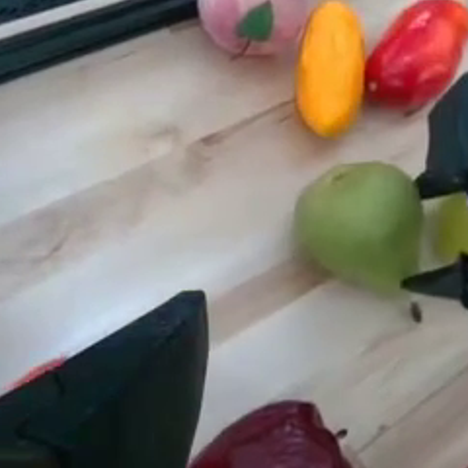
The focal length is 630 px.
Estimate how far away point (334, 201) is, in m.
0.379
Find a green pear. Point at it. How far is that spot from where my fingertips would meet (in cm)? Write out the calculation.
Where the fingertips would meet: pixel (375, 319), depth ~ 11.0 cm
Green pear: pixel (359, 209), depth ~ 37.4 cm
Forward = object depth - fingertip depth = 37.4 - 11.0 = 26.4 cm
Right of the fingertips ~ 1.5 cm
Down from the fingertips ~ -1.9 cm
Straight-line distance = sqrt(forward**2 + right**2 + down**2) = sqrt(26.4**2 + 1.5**2 + (-1.9)**2) = 26.5 cm
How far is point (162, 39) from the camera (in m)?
0.473
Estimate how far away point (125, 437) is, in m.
0.072
